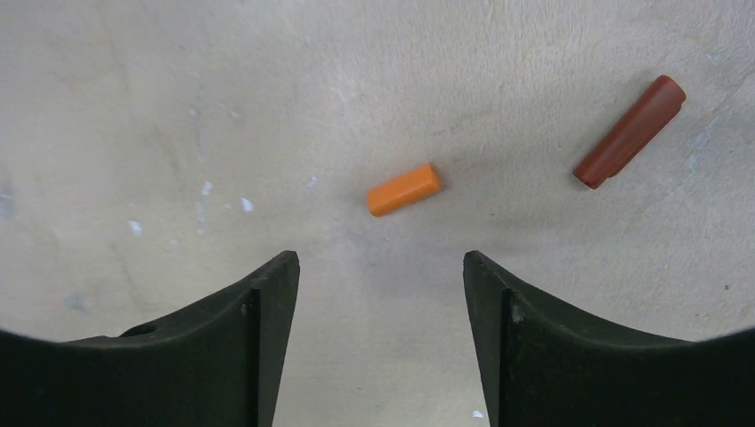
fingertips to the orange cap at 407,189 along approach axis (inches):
1.1
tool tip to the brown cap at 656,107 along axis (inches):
1.1
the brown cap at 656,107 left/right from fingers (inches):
right: 3.7
